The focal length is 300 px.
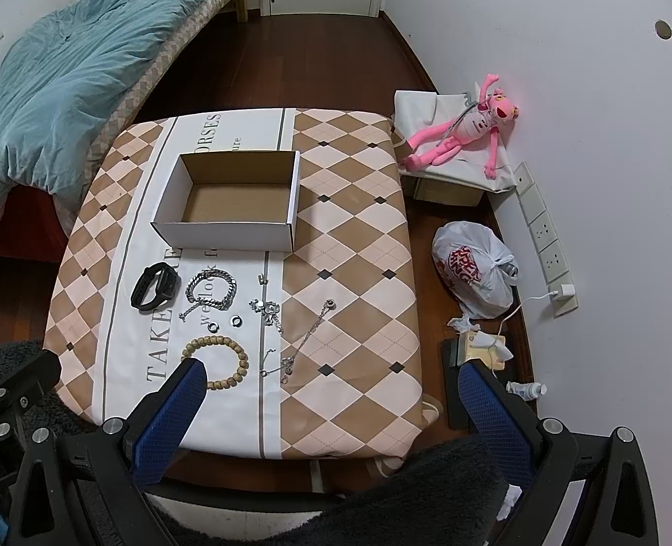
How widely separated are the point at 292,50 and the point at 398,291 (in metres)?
1.712

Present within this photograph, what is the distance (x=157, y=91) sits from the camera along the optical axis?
1.207 m

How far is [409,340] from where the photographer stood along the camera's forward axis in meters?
0.358

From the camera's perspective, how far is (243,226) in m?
0.331

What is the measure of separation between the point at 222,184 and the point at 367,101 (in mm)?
1083

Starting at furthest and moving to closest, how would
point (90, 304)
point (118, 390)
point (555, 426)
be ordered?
point (90, 304) → point (118, 390) → point (555, 426)

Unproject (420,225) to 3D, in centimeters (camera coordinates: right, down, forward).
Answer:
(27.7, -15.5, 95.4)

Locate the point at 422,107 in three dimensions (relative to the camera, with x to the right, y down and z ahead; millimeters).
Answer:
(304, -579, 918)

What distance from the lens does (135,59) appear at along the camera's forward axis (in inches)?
20.07

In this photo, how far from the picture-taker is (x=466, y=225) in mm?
846

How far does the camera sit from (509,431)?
6.9cm

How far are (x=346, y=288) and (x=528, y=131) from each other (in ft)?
2.415

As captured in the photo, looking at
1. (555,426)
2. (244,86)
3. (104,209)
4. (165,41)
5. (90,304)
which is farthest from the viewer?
(244,86)

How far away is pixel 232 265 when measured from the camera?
38.1 centimetres

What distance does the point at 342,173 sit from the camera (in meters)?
0.456

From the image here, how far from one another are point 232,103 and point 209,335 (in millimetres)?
1231

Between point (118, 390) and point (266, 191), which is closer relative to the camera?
point (118, 390)

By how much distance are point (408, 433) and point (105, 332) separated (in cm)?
42.0

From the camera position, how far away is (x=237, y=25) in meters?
1.605

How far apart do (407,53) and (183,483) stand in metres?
2.069

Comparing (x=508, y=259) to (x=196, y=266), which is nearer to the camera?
(x=196, y=266)

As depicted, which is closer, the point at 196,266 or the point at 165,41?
the point at 196,266

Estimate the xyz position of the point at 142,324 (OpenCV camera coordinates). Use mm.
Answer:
(-256, 68, 336)
